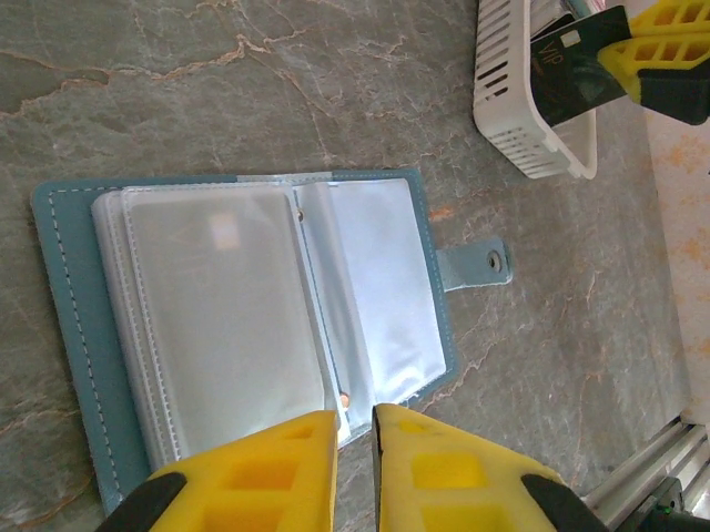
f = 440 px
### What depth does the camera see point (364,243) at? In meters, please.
0.18

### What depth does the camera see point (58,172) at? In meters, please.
0.12

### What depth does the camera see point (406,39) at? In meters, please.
0.24

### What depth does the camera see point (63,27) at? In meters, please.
0.12

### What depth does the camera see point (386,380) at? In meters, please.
0.17

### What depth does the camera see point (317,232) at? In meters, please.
0.16

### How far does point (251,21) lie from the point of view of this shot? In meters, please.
0.17

